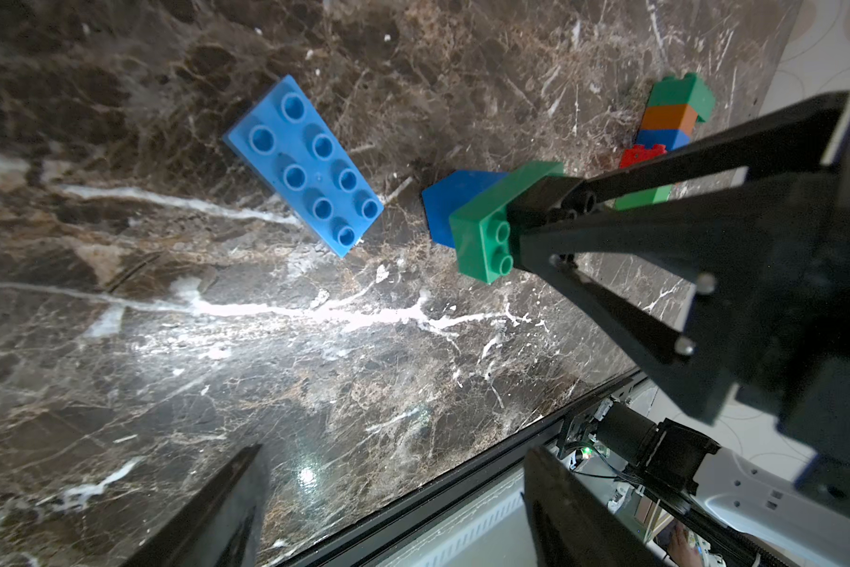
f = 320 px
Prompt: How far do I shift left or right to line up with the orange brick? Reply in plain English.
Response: Taken left-right from the claw, the orange brick is located 25.2 centimetres to the right.

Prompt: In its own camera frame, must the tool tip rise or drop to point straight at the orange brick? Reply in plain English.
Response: In the wrist camera frame, the gripper points at the orange brick by going up.

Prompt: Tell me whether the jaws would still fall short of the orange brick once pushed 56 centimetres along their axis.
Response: no

